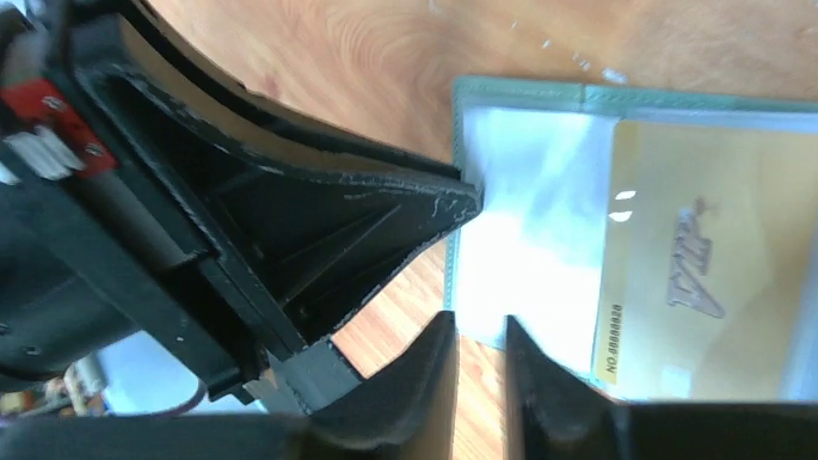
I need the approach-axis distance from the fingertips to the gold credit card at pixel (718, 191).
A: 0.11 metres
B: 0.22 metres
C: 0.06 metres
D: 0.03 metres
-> D
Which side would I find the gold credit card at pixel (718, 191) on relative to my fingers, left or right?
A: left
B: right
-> B
